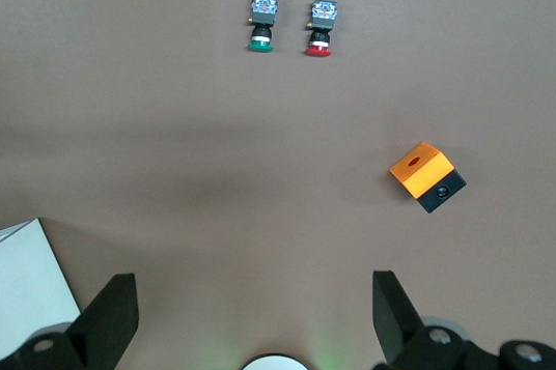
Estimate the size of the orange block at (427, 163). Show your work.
Real span ≈ 7.1 cm
Opposite edges: (403, 184), (441, 152)
Span in the image = sqrt((441 - 403)^2 + (184 - 152)^2) = 50 px
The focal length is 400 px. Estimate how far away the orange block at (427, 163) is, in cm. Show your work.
Depth = focal length * real span / span in the image = 400 * 7.1 / 50 = 56.8 cm
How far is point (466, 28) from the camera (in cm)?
61.2
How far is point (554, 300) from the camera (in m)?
0.702
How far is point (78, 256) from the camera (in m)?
0.684
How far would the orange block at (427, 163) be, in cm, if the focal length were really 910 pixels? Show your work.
Depth = focal length * real span / span in the image = 910 * 7.1 / 50 = 129.2 cm
